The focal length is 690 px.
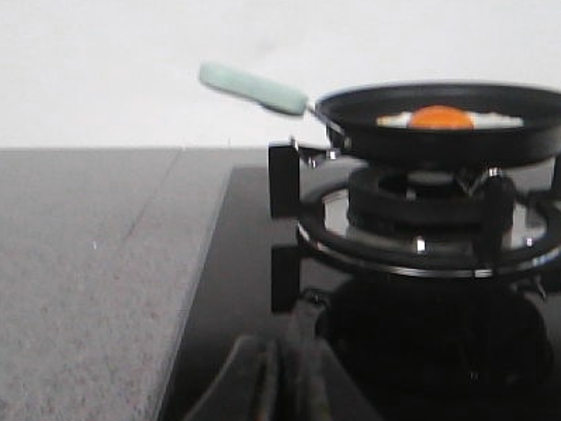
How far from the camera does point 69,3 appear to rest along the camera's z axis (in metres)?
0.699

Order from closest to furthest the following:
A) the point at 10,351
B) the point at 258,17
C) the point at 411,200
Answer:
the point at 10,351
the point at 411,200
the point at 258,17

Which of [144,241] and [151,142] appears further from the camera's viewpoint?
[151,142]

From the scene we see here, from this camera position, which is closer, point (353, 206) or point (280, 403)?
point (280, 403)

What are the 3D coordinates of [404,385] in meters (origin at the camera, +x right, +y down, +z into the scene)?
(0.052, 0.074, 0.290)

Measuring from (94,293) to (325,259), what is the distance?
0.452ft

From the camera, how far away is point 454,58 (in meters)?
0.714

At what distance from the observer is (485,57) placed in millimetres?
713

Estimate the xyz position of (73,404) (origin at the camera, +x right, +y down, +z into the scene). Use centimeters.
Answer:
(-8.6, 8.1, 28.8)

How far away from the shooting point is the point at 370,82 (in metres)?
0.724

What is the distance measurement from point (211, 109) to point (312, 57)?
11.9 cm

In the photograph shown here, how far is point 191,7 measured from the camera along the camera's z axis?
700 millimetres

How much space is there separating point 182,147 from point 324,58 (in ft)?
0.587

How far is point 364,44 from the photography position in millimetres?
711

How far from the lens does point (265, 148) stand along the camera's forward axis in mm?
742

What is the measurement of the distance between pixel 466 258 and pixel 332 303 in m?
0.088

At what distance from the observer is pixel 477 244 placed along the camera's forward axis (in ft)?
1.332

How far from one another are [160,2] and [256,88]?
1.172 ft

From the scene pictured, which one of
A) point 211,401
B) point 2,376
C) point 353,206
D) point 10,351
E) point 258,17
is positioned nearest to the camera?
point 211,401

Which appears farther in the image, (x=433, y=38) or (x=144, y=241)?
(x=433, y=38)

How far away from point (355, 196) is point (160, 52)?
1.139ft

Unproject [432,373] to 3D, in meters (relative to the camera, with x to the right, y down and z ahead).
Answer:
(0.066, 0.071, 0.298)

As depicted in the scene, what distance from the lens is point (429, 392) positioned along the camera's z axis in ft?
0.937
